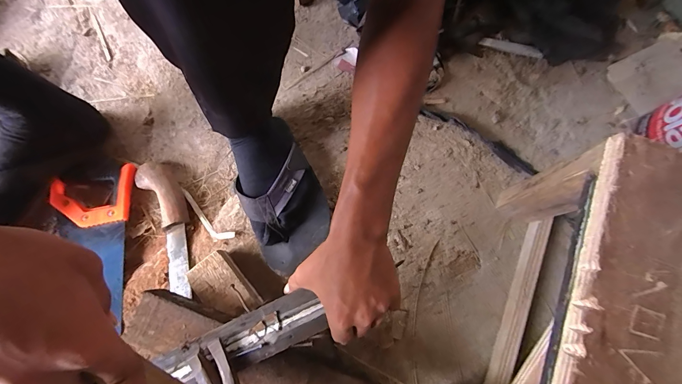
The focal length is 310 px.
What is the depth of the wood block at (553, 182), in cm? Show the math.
Opposite edges: (496, 207), (603, 154)
Real size ≈ 14.7 cm
Size in the image = √((603 − 496)² + (207 − 154)²) = 119 px
Depth = focal length × real size / size in the image = 310 × 14.7 / 119 = 38.3 cm
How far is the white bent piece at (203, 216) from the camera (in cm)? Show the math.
Opposite edges: (181, 189), (235, 236)
Real size ≈ 11.4 cm
Size in the image = √((235 − 181)² + (236 − 189)²) = 72 px
Depth = focal length × real size / size in the image = 310 × 11.4 / 72 = 49.1 cm
